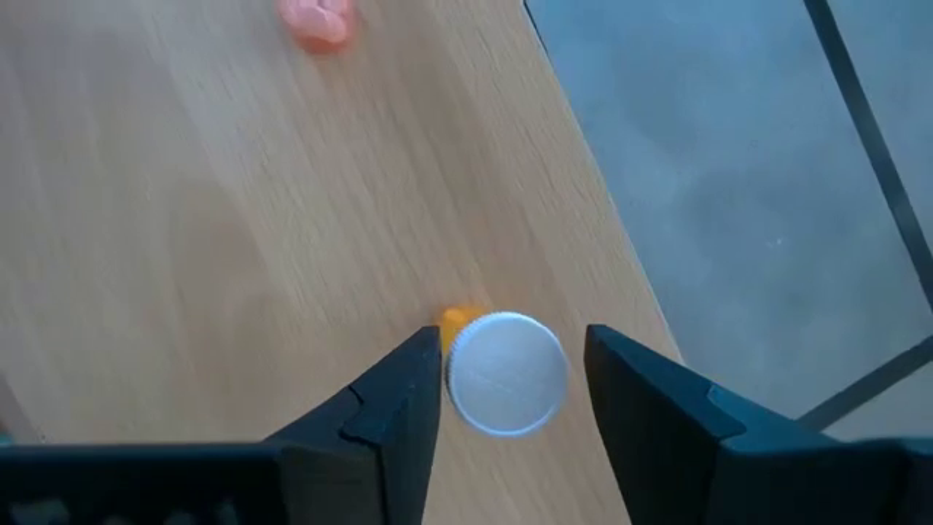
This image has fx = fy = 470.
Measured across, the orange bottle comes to 0.026 m.
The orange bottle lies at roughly 0.098 m from the camera.
